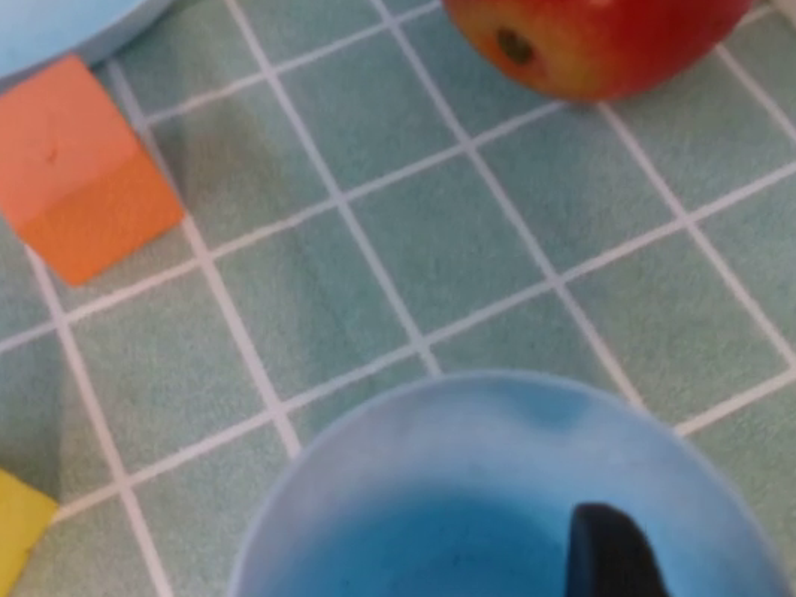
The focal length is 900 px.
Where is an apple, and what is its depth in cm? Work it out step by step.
Position in the image: (580, 23)
Endpoints: (456, 24), (735, 24)
Apparent span = 735 - 456 = 279 px
Actual span: about 7.2 cm
Distance = focal length * actual span / apparent span = 900 * 7.2 / 279 = 23.2 cm
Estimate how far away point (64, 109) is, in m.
0.229
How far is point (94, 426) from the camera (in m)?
0.236
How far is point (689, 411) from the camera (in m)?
0.233
